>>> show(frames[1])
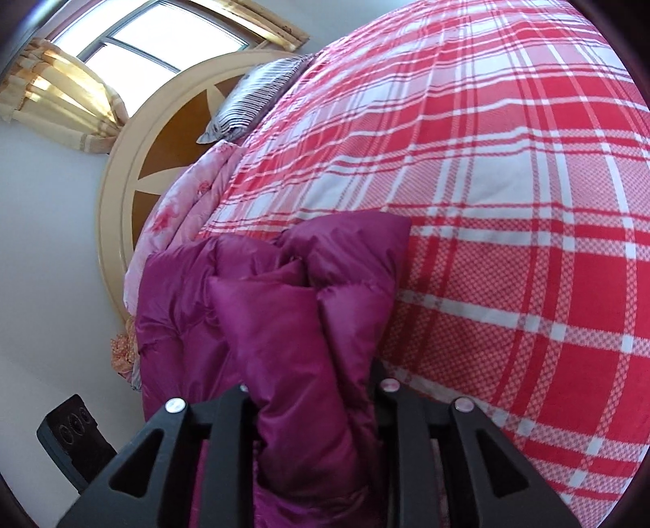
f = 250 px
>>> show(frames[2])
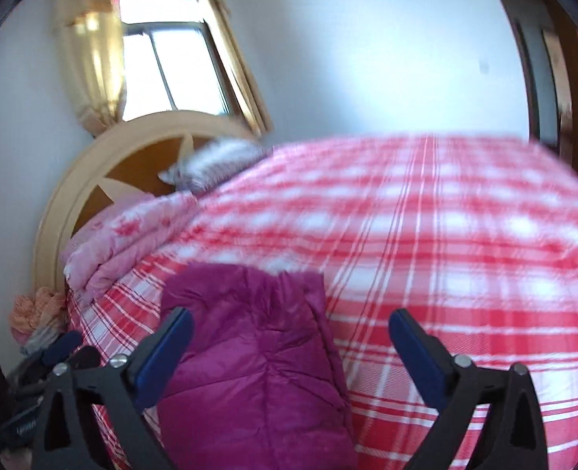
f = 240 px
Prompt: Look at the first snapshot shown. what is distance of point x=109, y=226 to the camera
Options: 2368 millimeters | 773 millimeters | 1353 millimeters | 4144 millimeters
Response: 773 millimeters

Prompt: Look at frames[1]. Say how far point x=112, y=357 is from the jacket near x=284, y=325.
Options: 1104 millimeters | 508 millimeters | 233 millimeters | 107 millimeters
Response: 1104 millimeters

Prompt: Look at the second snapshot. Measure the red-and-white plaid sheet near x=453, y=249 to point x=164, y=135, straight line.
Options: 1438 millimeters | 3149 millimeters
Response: 1438 millimeters

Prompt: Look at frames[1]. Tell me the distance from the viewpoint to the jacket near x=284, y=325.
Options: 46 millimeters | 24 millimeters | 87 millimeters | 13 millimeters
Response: 87 millimeters

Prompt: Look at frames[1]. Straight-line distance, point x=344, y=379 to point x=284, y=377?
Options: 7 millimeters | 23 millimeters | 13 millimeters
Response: 23 millimeters

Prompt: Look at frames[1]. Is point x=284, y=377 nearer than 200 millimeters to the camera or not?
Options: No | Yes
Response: Yes

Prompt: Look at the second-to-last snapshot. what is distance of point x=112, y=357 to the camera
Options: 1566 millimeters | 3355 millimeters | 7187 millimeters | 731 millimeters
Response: 731 millimeters

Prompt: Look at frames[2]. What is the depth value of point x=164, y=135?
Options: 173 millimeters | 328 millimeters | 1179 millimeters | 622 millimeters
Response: 1179 millimeters

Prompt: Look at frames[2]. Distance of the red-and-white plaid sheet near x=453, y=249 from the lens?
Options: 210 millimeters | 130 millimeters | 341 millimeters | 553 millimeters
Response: 341 millimeters

